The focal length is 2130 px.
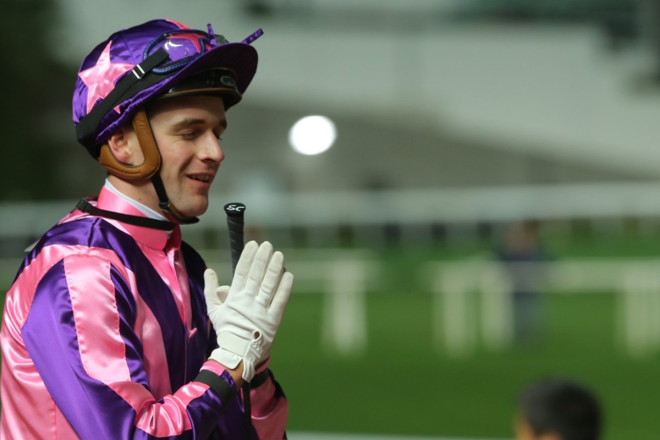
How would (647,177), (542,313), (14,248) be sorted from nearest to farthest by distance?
(542,313), (14,248), (647,177)

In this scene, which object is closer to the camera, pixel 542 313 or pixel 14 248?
pixel 542 313

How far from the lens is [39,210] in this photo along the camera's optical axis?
38.9 meters

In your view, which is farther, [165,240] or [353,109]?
[353,109]

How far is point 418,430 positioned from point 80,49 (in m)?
32.5

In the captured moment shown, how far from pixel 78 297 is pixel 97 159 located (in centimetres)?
81

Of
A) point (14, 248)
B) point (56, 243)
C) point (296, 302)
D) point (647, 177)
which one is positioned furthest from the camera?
point (647, 177)

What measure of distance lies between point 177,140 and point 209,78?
0.16 metres

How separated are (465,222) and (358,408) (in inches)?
842

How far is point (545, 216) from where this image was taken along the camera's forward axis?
3853 centimetres

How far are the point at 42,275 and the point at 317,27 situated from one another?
44.2 meters

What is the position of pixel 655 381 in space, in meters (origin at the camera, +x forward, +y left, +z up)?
(20.59, -3.15, -1.56)

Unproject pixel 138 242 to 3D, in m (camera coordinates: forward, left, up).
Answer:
(4.80, 0.43, -0.05)

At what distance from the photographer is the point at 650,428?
1653 centimetres

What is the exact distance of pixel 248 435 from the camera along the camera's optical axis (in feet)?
16.5

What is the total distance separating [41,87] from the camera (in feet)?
160

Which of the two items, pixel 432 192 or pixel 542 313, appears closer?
pixel 542 313

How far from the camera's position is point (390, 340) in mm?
25797

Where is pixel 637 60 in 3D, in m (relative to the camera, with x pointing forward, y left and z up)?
(47.91, -6.93, 3.60)

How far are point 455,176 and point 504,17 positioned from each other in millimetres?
3832

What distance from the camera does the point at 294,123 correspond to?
48562 mm

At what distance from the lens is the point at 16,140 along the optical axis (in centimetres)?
4741

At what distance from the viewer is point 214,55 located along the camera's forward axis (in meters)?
4.72
